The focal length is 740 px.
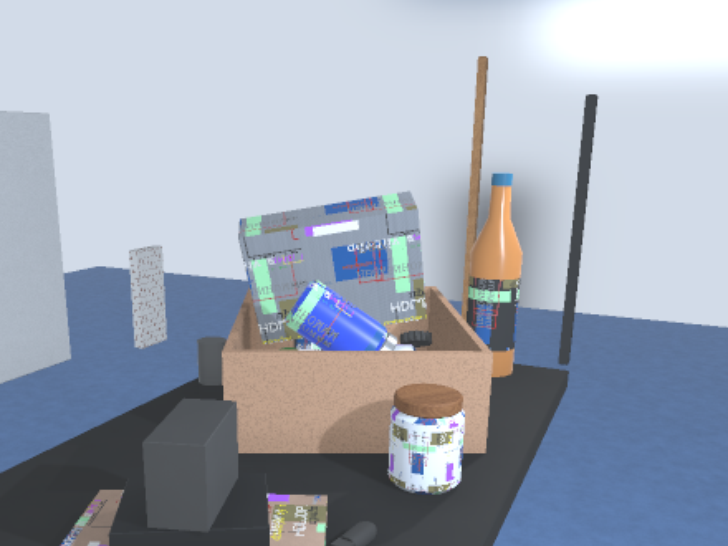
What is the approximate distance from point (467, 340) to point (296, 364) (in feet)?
0.74

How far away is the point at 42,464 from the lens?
78.1 cm

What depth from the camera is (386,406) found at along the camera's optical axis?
2.725ft

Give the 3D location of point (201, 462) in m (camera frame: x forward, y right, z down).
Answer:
(0.552, -0.125, 0.146)

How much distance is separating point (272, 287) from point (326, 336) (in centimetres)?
15.9

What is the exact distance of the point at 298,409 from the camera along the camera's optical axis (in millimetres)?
824

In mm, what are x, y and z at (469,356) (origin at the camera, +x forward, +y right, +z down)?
(827, 116, 94)

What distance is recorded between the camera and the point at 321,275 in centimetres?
99.5

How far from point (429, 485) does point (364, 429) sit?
125mm

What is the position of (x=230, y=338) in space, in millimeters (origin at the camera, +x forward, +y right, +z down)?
(866, -157, 78)

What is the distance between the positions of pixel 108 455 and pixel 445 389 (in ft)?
1.26

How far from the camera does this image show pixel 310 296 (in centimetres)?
86.6

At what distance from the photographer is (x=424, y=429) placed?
72.3cm

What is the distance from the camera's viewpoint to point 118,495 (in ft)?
2.22

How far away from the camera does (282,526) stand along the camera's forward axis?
631 mm

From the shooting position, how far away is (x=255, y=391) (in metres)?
0.82
